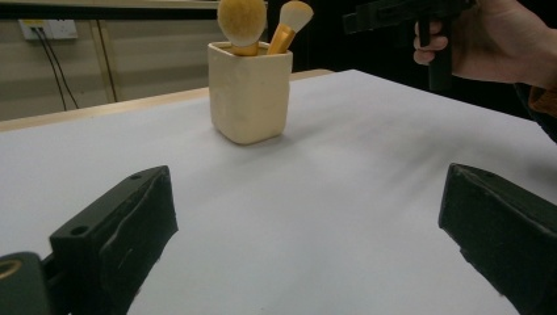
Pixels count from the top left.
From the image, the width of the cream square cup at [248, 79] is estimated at 97mm.
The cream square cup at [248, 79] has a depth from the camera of 307mm.
